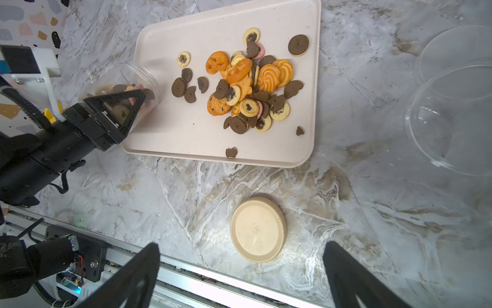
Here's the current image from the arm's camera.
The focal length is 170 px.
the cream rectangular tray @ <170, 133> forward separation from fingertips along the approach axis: 25.3 cm
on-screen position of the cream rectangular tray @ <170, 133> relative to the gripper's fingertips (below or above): Above
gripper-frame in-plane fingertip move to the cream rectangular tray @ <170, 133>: Left: 14.2 cm / down: 3.1 cm
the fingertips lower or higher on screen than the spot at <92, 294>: Higher
